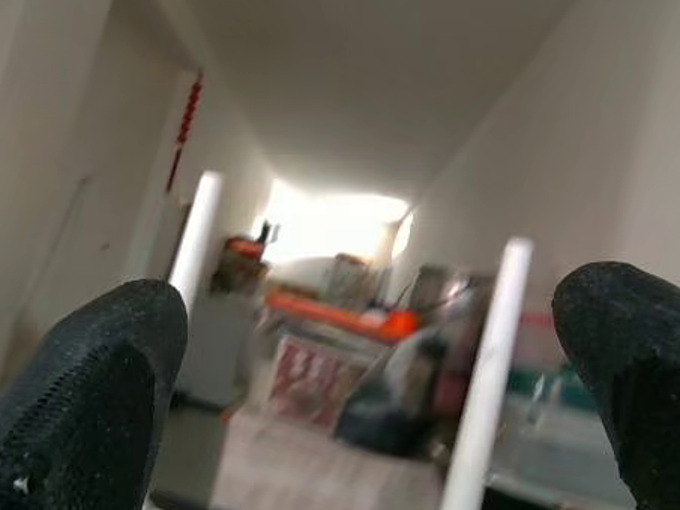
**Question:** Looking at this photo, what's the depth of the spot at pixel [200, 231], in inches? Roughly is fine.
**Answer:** Approximately 25 inches.

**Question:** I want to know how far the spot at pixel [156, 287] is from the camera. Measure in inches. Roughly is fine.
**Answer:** The depth is 4 inches.

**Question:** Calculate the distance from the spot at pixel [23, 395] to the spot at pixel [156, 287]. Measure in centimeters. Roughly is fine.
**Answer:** Roughly 3 centimeters.

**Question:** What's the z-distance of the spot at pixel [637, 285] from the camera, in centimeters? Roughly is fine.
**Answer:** 9 centimeters from the camera.

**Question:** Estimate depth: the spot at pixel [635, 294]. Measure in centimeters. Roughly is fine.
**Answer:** It's roughly 9 centimeters from the lens.

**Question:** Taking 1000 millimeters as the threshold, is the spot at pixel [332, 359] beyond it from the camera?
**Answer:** Yes.

